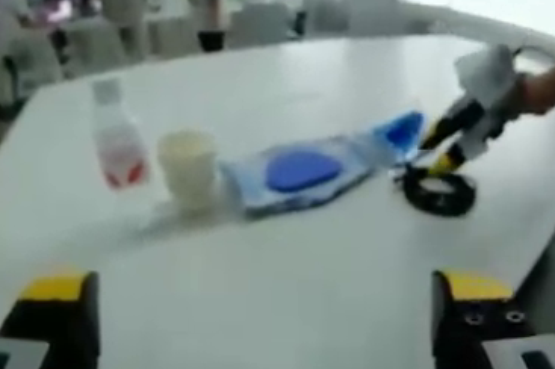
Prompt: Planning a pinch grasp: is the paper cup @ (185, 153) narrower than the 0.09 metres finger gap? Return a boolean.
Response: True

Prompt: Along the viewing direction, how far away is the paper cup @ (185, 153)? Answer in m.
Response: It's about 0.338 metres away.

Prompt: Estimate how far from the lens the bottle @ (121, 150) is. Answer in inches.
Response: Looks like 11.7 inches.

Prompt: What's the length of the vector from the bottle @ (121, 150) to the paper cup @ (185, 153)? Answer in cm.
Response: 7.0 centimetres

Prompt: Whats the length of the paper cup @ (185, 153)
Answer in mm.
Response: 94 millimetres.

